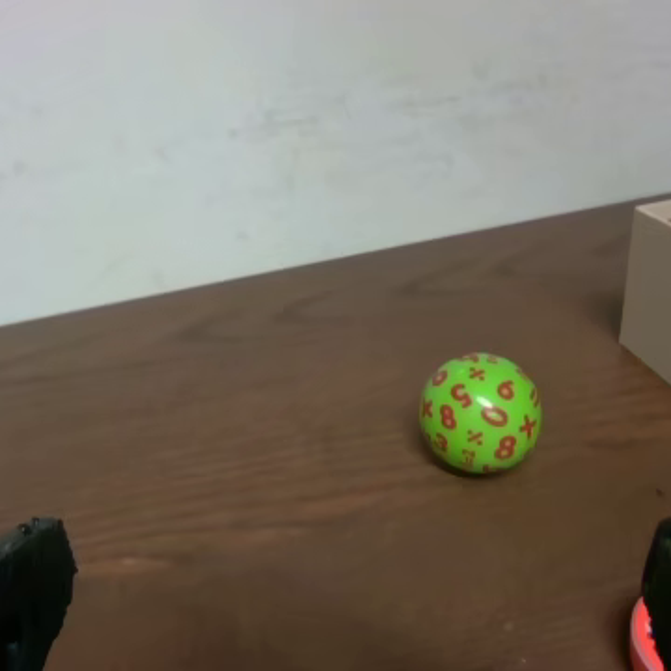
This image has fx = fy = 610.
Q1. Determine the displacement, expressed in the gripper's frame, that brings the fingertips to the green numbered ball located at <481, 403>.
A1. 2.7 in right, 3.7 in down, 7.6 in forward.

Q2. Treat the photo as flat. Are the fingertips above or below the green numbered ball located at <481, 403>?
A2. Below.

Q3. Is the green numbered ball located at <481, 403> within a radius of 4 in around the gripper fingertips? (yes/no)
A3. No.

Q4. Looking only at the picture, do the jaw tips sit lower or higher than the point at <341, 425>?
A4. Lower.

